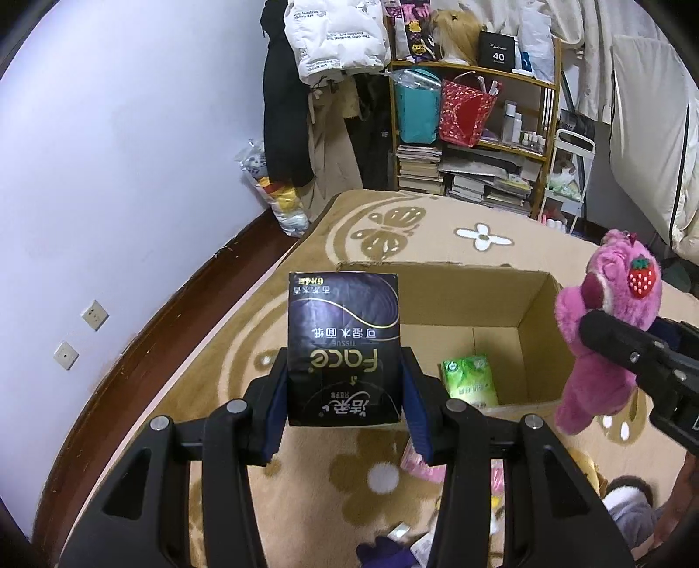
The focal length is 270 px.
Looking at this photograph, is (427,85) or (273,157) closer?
(427,85)

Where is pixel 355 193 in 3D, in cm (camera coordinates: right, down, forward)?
(2.7, -24.5, 69.1)

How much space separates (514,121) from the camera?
813 mm

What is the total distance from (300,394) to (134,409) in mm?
1097

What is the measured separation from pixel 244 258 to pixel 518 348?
47.78 inches

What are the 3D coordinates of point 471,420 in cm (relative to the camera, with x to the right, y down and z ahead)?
(3.8, 4.1, 6.8)

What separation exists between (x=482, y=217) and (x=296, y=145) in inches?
30.47

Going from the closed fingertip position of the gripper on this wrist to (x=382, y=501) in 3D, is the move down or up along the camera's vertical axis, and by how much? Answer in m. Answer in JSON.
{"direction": "down", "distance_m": 0.181}

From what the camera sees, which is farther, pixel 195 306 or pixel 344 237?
pixel 195 306

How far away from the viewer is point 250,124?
0.996 m

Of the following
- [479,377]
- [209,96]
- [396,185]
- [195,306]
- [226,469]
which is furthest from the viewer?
[396,185]

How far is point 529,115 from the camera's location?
33.02 inches

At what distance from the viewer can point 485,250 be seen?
427mm

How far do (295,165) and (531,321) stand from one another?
3.304 ft

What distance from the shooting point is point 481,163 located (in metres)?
0.997

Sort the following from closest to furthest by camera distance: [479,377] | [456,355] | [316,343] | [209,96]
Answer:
[316,343]
[479,377]
[456,355]
[209,96]

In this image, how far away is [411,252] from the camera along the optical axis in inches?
17.42

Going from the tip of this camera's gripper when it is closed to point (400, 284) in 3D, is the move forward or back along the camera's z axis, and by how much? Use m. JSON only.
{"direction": "forward", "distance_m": 0.156}

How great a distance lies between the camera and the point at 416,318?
1.083 ft

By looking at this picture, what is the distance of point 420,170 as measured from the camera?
3.523ft

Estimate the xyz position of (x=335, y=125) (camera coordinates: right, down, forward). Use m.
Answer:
(-0.043, -0.655, 0.969)

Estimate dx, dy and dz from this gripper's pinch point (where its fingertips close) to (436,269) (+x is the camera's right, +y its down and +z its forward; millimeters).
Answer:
(92, -50, 132)

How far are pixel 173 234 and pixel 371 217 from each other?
805 millimetres

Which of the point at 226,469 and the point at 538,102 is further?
the point at 538,102

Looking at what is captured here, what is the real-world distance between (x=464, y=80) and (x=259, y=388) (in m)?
1.132

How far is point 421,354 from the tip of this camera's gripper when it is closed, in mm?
211

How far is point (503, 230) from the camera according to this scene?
47.0 cm
